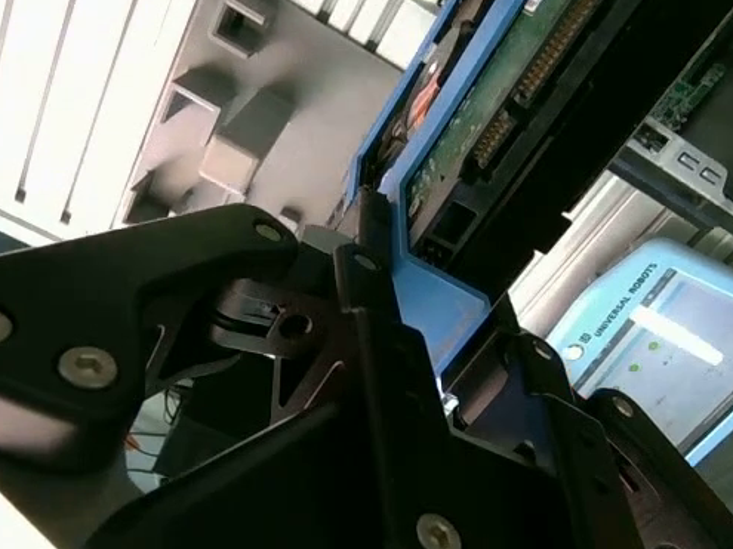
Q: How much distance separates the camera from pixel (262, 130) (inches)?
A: Approximately 14.7 inches
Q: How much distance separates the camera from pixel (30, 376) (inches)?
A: Approximately 2.5 inches
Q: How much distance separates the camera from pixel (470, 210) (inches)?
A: Approximately 5.2 inches
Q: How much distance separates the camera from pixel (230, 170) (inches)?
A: Approximately 13.1 inches
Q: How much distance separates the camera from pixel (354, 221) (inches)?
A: Approximately 5.7 inches
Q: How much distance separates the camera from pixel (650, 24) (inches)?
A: Approximately 4.4 inches
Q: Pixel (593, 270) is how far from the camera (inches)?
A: Approximately 20.3 inches
